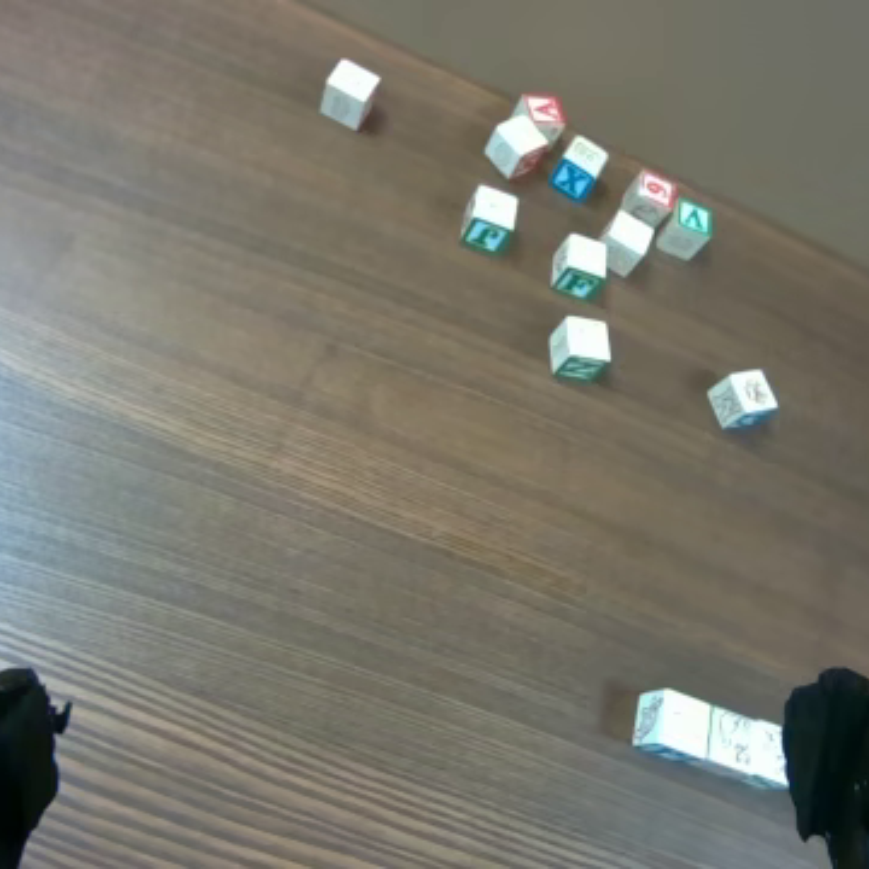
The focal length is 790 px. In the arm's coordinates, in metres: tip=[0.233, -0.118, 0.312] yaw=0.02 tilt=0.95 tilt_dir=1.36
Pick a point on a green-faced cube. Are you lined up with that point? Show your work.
Green-faced cube: at (580, 339)
Spot straight below the gripper: (222, 790)
Gap right in the picture ≈ 0.196 m
Gap up in the picture ≈ 0.277 m
Picture right, in the arm's axes = (cos(yaw), sin(yaw)) = (cos(0.02), sin(0.02)) = (1.000, 0.020)
Picture up, in the arm's axes = (-sin(yaw), cos(yaw)) = (-0.020, 1.000)
Move = gap right × picture right + gap up × picture up = 0.196 × (1.000, 0.020) + 0.277 × (-0.020, 1.000) = (0.190, 0.281) m
Target = tip + move = (0.233, -0.118) + (0.190, 0.281) = (0.423, 0.163) m
Length of the move = √(0.190² + 0.281²) = 0.339 m
Lined up (within 0.02 m)? 0.339 ≥ 0.02, so no
